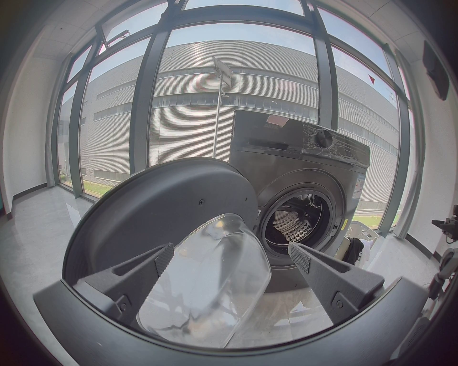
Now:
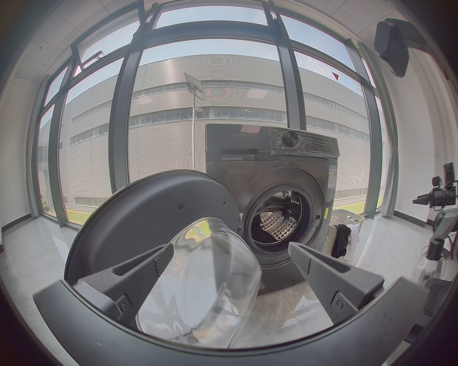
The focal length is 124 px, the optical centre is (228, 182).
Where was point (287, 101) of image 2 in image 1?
[319, 97]
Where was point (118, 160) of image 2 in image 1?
[138, 139]
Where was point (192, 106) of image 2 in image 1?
[218, 91]
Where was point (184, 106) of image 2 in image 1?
[210, 91]
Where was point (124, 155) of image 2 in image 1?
[145, 135]
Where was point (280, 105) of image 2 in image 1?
[310, 101]
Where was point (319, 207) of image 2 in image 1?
[338, 216]
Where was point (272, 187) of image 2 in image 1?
[296, 188]
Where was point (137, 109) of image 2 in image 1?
[162, 90]
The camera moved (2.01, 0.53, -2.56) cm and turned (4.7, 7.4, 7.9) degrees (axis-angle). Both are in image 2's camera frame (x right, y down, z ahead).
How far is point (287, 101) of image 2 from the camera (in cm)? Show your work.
Same point in image 1: (319, 97)
Lens distortion: too large to triangulate
Estimated depth ~ 88.4 cm
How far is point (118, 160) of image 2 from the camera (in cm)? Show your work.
Same point in image 1: (138, 139)
Lens distortion: too large to triangulate
Estimated depth ~ 78.0 cm
